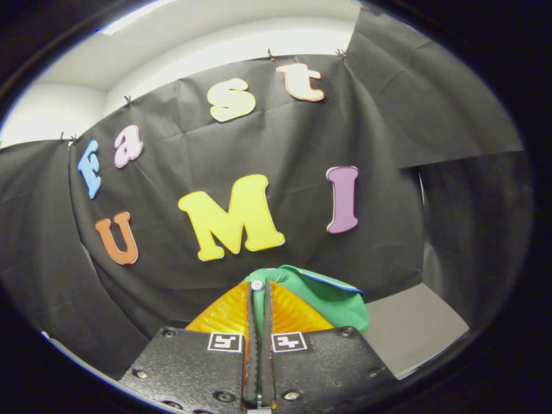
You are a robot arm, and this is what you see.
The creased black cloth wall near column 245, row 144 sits 66.1 cm from the camera.
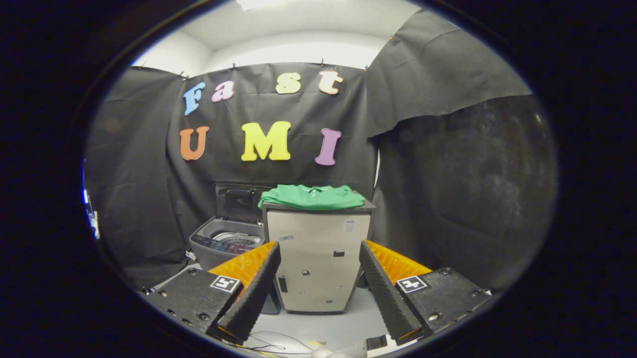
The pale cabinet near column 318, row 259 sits 54.2 cm from the camera.
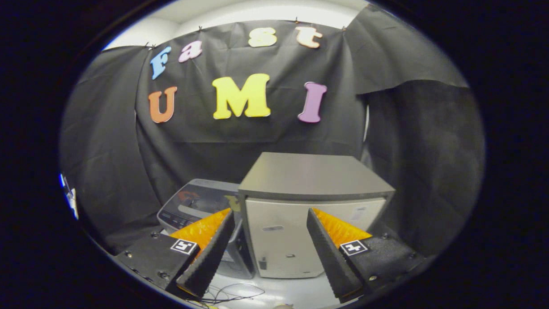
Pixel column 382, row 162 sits 64.5 cm from the camera.
